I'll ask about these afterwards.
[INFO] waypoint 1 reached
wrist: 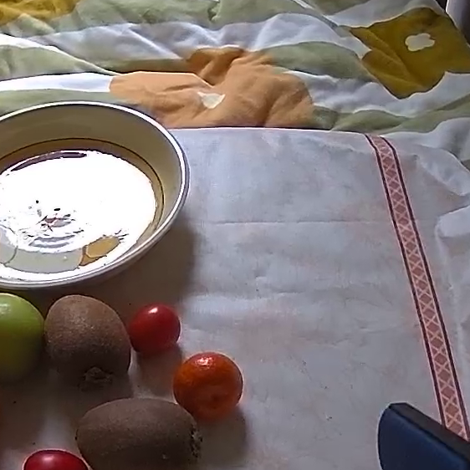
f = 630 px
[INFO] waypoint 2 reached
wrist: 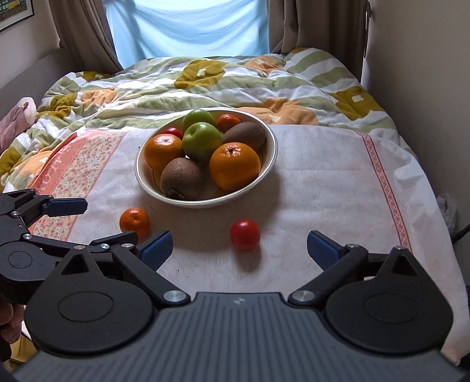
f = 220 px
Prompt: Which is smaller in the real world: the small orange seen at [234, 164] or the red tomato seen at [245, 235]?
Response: the red tomato

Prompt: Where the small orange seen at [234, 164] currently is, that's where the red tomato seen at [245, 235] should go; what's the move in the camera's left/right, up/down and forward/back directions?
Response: left 12 mm, up 73 mm, forward 28 mm

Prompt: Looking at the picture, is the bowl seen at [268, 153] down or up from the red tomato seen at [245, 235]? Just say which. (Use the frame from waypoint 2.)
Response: up

